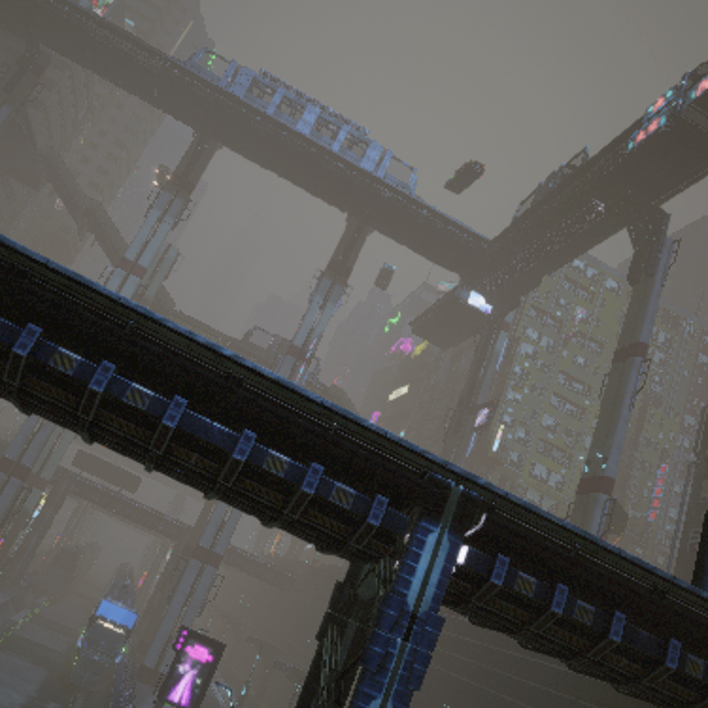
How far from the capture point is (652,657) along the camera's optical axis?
12.2m

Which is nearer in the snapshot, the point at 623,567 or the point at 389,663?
the point at 389,663

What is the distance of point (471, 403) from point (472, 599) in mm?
44694

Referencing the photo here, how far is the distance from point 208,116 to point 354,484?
46.3m

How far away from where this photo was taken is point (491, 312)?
194 feet

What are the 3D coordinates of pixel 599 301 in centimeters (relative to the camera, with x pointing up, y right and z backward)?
(611, 2966, -7857)

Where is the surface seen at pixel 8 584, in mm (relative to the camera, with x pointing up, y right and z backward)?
(-22081, -33128, -53238)

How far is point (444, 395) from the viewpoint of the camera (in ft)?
259

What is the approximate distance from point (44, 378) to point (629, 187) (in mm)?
41304

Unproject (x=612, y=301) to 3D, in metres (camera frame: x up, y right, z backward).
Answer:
(6.18, 31.70, -79.80)

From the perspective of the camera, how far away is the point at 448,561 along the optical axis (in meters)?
11.1

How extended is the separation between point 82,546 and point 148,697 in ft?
134

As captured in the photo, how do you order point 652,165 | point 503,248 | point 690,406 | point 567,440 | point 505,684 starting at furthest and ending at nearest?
point 690,406 > point 567,440 > point 503,248 > point 652,165 > point 505,684

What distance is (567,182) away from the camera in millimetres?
44710

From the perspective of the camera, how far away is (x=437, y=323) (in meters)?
65.9

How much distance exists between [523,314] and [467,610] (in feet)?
215

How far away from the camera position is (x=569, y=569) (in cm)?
1167

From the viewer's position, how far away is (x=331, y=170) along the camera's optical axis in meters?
50.9

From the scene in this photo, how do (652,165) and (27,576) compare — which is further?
(27,576)

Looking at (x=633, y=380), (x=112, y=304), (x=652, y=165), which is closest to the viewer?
(x=112, y=304)

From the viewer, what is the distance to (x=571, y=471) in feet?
231

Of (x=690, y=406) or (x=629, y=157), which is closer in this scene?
(x=629, y=157)

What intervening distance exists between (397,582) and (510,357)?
6294cm
